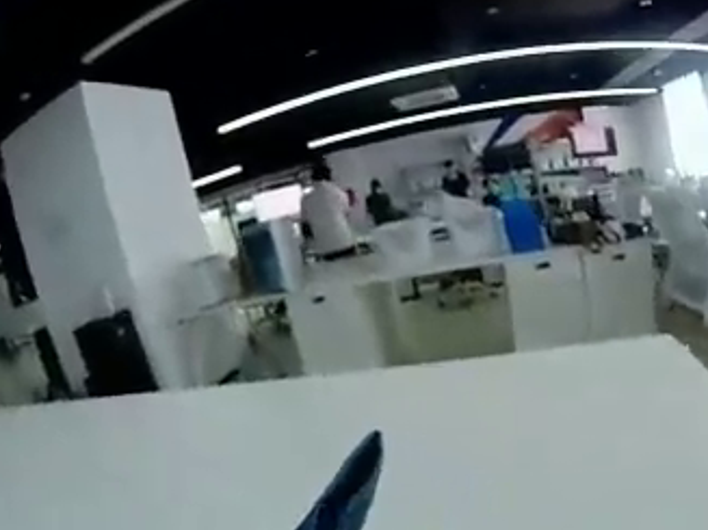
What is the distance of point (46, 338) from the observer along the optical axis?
10.103 ft

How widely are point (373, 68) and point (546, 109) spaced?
3419mm

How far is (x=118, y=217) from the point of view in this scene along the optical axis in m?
2.696

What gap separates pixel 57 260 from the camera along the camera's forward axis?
2.838 meters

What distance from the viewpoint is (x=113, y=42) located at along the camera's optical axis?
2.498 meters

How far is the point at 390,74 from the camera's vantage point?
15.473 ft

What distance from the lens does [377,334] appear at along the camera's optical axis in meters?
2.684

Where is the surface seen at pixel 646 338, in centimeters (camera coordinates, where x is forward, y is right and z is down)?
(82.9, 62.8, 11.7)

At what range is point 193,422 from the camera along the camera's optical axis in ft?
2.992

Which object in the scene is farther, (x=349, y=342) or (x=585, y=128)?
(x=585, y=128)

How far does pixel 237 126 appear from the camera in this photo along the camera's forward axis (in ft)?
17.357

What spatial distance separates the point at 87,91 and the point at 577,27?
461.3 centimetres

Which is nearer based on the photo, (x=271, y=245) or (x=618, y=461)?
(x=618, y=461)

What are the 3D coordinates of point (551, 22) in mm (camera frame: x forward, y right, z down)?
(3995, 2072, -2623)

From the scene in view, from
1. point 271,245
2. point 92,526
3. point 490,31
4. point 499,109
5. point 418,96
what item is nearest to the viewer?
point 92,526

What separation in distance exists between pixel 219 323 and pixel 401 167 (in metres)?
4.565

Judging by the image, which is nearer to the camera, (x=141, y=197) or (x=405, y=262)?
(x=405, y=262)

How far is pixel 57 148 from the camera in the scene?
2688 millimetres

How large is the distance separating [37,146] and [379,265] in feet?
8.497

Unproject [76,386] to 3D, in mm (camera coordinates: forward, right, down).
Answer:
(2963, -2121, 852)

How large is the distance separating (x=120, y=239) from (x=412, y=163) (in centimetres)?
499.3

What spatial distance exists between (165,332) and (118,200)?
958 millimetres

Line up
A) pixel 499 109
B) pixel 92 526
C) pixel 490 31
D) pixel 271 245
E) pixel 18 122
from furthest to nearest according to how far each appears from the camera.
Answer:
pixel 499 109 > pixel 490 31 > pixel 18 122 > pixel 271 245 > pixel 92 526
